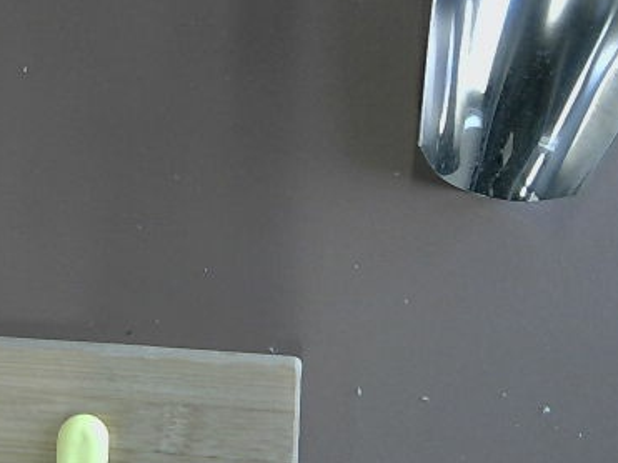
the surface at 147,307 depth (mm): 348
the surface at 119,190 range from camera (mm): 344
lens-to-surface at 312,295 distance (mm): 343
camera-to-surface at 105,139 distance (mm): 343
distance from the surface at 312,295 to the surface at 348,175 (mm): 55
est. distance the surface at 147,307 to the surface at 119,190 (mm): 54
the surface at 202,57 z distance from camera (mm): 337
